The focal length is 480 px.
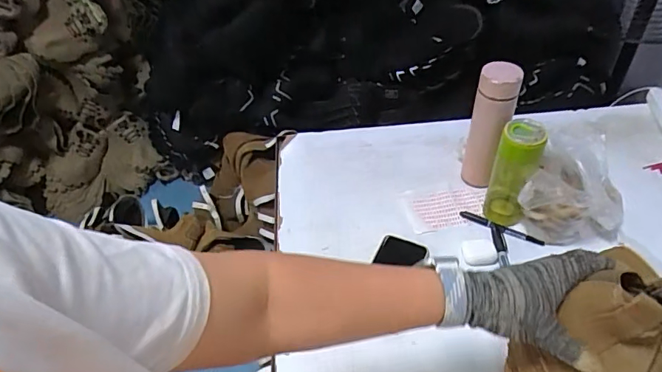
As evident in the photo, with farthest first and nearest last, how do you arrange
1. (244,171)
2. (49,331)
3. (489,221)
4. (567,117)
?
(244,171)
(567,117)
(489,221)
(49,331)

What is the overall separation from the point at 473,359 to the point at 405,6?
1486 millimetres

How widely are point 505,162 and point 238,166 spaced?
110.0 cm

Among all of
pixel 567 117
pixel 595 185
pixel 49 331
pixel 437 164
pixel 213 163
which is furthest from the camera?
pixel 213 163

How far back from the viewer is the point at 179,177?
214.1 centimetres

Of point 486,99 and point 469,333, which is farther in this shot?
point 486,99

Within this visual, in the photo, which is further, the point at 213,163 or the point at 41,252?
the point at 213,163

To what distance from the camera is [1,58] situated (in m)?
1.766

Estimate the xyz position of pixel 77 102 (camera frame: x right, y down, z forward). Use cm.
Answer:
(-107.5, -35.6, 202.5)

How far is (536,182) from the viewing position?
0.721 meters

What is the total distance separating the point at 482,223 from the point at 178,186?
1.619 m

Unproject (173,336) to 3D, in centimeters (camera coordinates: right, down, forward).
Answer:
(-9.7, 9.3, 29.3)

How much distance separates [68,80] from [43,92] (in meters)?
0.148

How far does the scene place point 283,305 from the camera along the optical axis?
1.247 feet

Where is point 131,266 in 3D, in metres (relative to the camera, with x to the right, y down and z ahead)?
(-0.118, 0.048, 0.282)

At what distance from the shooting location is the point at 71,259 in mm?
251

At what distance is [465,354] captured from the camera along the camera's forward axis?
2.214 ft

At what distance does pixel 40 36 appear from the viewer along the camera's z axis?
1.916m

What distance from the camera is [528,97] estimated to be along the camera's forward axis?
78.94 inches

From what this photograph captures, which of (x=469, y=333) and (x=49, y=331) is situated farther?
(x=469, y=333)

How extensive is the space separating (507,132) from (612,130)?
441 millimetres

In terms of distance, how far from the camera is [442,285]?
45.5 cm

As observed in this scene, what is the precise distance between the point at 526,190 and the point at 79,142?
76.15 inches
